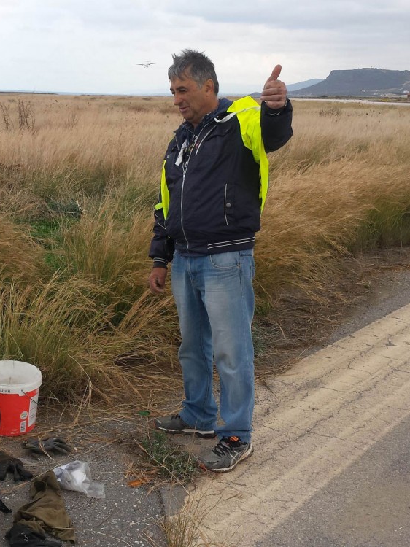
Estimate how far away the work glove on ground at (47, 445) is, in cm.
366.6
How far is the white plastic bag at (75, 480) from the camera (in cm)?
331.2
